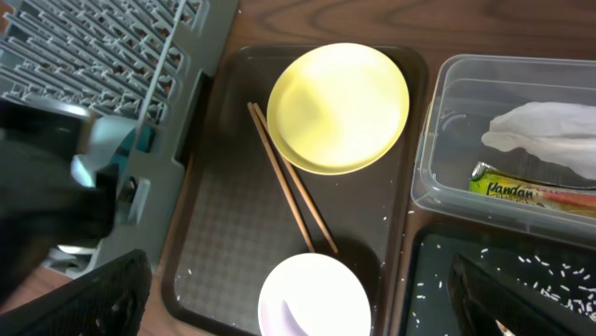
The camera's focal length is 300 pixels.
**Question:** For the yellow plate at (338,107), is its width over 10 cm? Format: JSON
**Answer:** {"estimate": true}

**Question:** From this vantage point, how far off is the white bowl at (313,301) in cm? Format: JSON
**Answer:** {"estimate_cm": 34.6}

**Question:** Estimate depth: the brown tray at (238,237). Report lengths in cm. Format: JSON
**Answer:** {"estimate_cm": 40.7}

